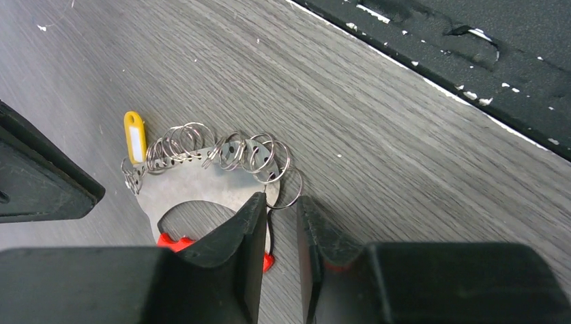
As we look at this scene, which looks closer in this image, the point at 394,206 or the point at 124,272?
the point at 124,272

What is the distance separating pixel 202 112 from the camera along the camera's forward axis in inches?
7.52

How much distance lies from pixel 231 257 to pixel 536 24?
116mm

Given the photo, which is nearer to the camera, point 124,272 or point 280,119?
point 124,272

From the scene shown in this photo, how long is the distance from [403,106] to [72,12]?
32.7 cm

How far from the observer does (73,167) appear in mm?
160

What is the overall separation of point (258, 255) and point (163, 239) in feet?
0.512

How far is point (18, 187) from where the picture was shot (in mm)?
140

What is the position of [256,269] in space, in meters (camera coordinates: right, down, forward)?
(-0.009, 0.034, 0.093)

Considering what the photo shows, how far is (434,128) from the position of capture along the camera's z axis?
0.114 metres

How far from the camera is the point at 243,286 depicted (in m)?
0.065

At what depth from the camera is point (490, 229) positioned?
10.7 centimetres

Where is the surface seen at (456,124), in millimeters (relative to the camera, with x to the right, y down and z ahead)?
(64, -14, 109)

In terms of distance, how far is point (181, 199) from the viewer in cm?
21.3

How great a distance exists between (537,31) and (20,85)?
0.546 meters

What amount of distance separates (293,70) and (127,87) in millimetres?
163

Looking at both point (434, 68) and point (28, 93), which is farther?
point (28, 93)

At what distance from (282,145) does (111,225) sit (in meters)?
0.227

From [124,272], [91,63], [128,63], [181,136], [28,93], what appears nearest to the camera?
[124,272]

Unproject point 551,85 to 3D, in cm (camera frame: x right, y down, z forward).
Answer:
(8.4, -2.4, 9.3)

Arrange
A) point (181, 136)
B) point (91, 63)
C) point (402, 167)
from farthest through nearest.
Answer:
point (91, 63) → point (181, 136) → point (402, 167)

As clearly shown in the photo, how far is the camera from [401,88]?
0.391 ft

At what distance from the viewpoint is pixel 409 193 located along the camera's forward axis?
12.2cm
